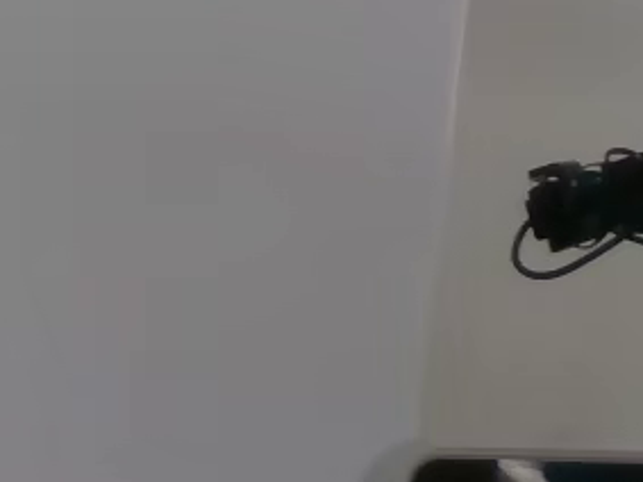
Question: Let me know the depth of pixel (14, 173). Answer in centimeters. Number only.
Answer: 89

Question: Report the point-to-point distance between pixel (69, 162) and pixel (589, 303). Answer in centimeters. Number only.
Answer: 104

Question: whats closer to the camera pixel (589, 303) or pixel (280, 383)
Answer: pixel (280, 383)

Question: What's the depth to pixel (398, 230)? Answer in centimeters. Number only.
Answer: 89

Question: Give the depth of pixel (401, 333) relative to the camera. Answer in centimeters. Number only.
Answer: 87

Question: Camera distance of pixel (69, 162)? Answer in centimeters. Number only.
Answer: 89

